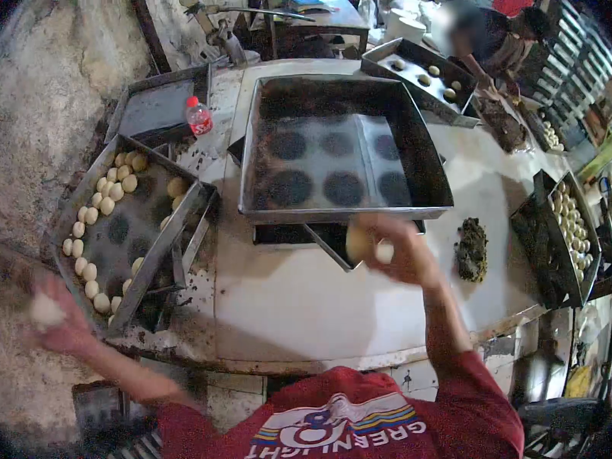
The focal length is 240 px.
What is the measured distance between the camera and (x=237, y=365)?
0.47m

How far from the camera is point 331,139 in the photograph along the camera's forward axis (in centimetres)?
53.4

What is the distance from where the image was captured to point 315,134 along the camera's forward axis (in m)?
0.54

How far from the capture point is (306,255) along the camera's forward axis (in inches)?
21.86

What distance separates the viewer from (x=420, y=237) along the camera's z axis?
276mm

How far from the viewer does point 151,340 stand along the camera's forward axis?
489 mm

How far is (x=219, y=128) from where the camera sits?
2.362ft

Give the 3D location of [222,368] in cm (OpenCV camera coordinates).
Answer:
(-19.8, 33.1, 46.3)

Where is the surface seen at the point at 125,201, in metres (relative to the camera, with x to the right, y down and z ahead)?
(-0.474, -0.076, 0.484)

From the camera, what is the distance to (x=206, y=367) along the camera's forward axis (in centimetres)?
46.0

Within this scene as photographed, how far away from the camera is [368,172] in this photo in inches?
19.50

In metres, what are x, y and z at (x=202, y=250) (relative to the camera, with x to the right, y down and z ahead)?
(-0.272, 0.055, 0.576)
